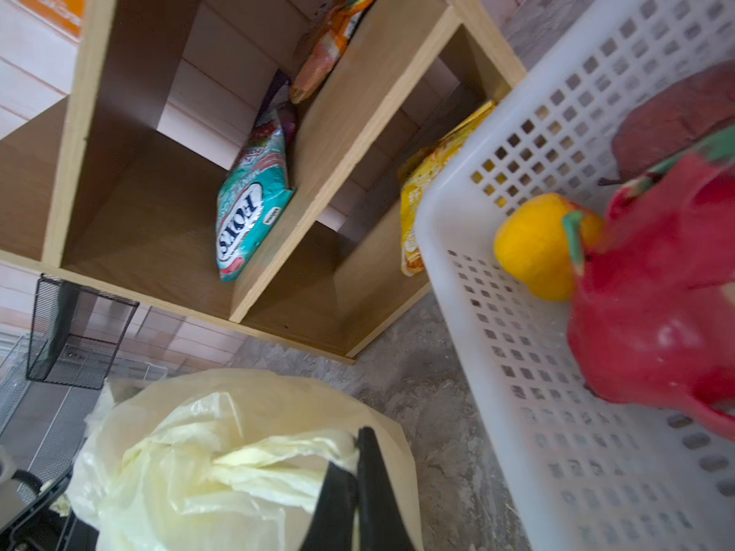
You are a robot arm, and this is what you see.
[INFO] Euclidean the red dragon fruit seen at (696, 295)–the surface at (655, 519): 9.6 cm
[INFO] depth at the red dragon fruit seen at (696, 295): 11.8 cm
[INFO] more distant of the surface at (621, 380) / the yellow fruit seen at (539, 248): The yellow fruit seen at (539, 248)
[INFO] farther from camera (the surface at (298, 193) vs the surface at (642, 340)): The surface at (298, 193)
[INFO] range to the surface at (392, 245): 39.8 cm
